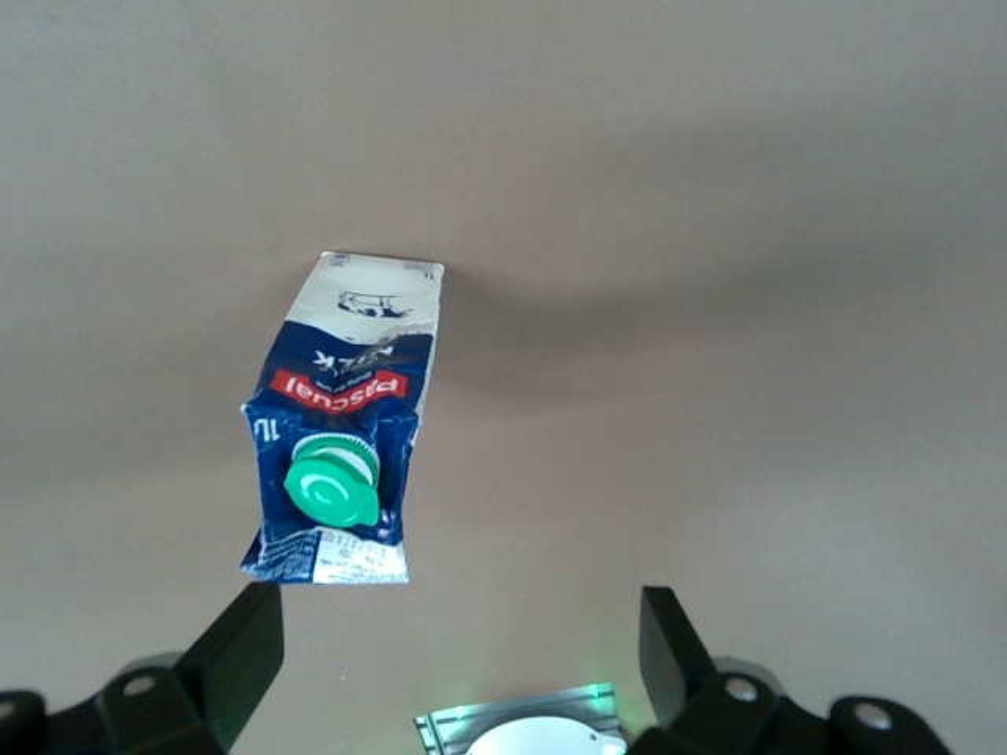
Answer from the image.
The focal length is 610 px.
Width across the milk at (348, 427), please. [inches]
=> 2.4 inches
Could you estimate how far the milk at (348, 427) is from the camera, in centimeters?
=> Looks like 22.3 centimeters.
